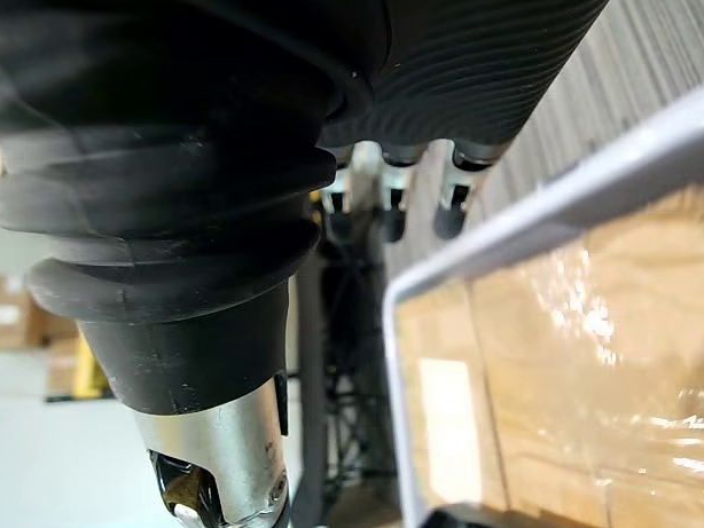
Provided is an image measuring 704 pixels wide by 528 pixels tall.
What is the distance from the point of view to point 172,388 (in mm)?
61

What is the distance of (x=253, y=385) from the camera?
0.070m

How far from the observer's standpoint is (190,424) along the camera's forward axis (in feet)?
0.210

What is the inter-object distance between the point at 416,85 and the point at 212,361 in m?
0.072

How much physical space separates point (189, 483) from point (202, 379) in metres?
0.026

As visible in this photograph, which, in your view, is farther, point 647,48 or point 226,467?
point 647,48

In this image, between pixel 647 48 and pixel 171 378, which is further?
pixel 647 48

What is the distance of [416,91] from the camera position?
3.20 inches

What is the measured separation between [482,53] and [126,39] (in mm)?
62

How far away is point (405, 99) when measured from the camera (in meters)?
0.084

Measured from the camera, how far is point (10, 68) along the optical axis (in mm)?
41

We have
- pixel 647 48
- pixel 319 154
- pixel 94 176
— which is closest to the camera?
pixel 94 176

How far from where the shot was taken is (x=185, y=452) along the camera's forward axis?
66 mm

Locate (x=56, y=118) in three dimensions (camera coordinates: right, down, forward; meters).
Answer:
(-0.037, -0.018, 0.044)

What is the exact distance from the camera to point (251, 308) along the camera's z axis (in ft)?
0.211

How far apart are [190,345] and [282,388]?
3.0 centimetres

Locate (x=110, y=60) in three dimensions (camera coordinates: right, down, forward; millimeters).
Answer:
(-28, -24, 41)

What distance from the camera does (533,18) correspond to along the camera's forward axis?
0.067 m

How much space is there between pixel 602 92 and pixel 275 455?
876mm

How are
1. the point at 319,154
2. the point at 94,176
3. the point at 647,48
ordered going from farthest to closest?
the point at 647,48, the point at 319,154, the point at 94,176

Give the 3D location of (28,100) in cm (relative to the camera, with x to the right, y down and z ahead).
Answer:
(-4.0, -2.0, 4.3)
